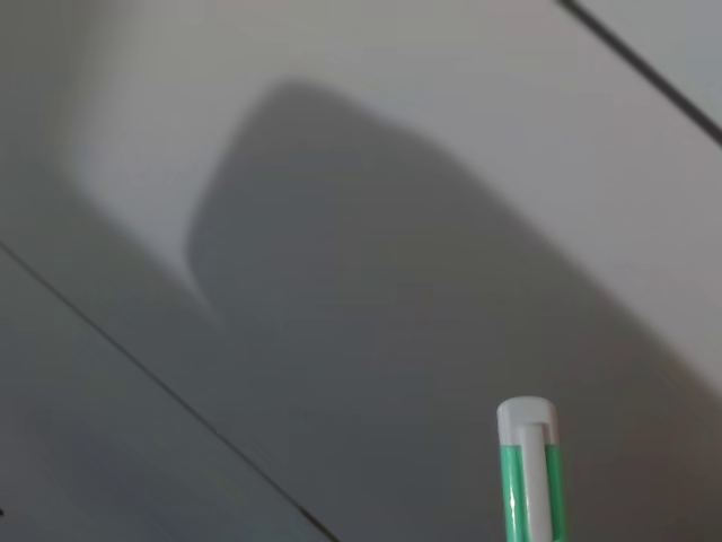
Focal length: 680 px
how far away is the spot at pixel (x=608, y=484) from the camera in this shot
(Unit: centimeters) Roughly 37.2 cm from the viewpoint.
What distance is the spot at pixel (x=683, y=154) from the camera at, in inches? Estimated at 11.2 in.
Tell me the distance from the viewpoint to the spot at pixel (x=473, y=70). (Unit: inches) 12.0 in from the camera.
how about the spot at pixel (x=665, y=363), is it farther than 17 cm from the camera Yes.
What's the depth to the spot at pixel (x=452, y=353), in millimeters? It's 373 mm away.
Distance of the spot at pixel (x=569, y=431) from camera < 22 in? Yes.
